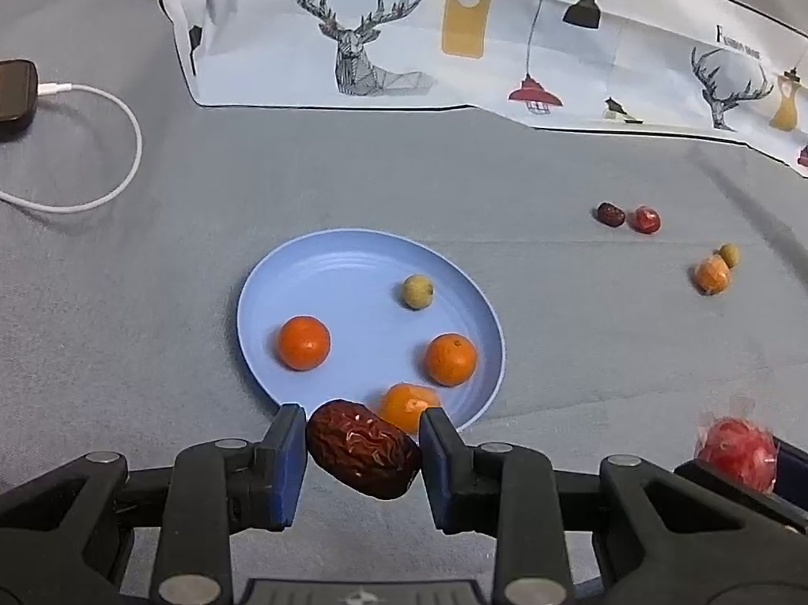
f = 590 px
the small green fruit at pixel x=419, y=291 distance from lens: 45.8 cm.
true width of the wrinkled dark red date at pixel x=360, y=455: 1.8 cm.
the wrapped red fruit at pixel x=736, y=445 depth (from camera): 15.6 cm.
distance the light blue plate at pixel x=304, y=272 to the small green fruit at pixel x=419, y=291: 9.1 cm.
